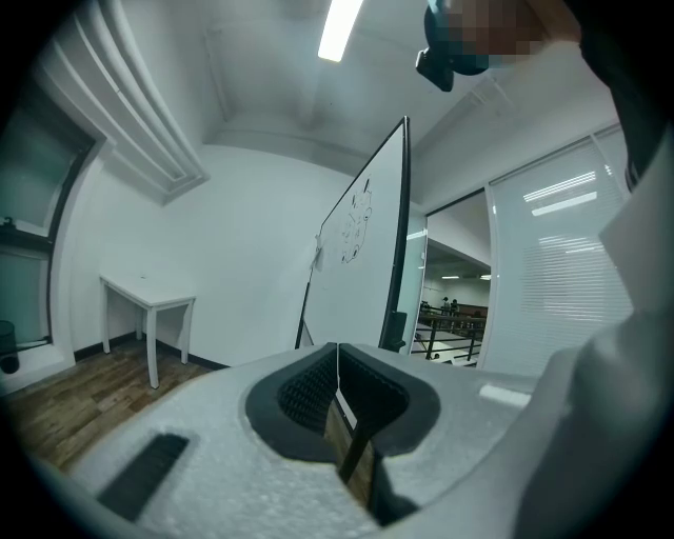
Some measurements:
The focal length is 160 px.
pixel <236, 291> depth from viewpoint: 145.8cm
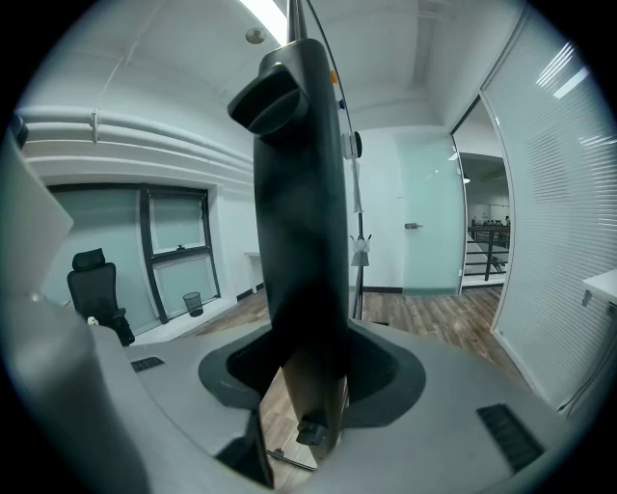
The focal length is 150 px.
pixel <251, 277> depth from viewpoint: 251.0cm
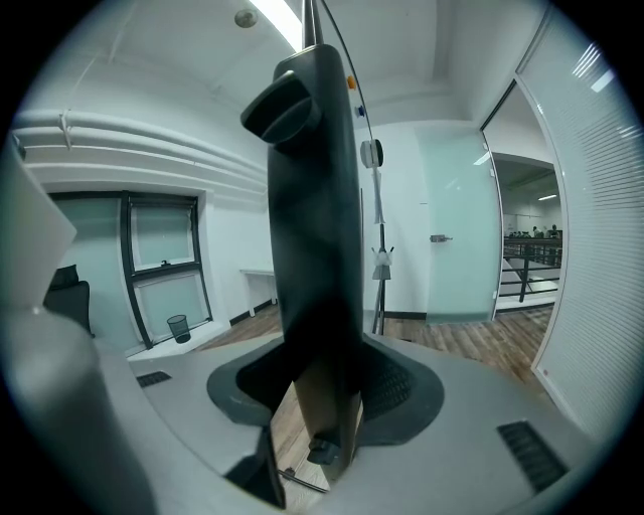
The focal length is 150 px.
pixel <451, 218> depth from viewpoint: 142.3cm
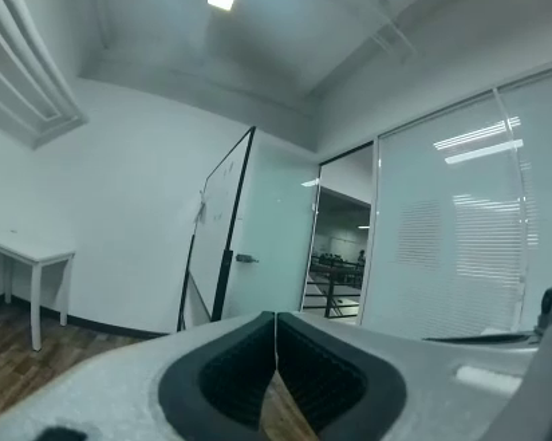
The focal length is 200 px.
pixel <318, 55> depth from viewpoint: 218.9cm
